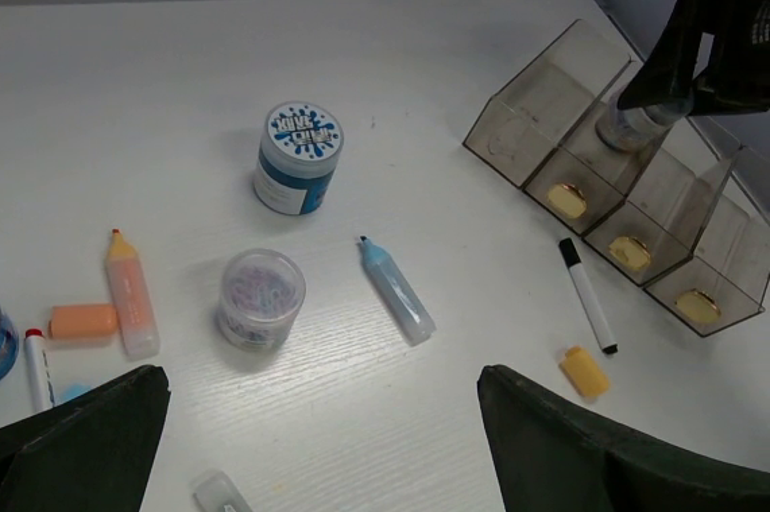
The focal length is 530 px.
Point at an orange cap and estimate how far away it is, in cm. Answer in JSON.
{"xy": [93, 320], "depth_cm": 35.5}
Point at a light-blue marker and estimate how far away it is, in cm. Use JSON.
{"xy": [399, 297], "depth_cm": 43.8}
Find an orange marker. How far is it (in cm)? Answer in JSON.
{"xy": [124, 268], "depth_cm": 38.1}
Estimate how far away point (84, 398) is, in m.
0.115
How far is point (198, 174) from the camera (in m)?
0.448
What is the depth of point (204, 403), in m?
0.368
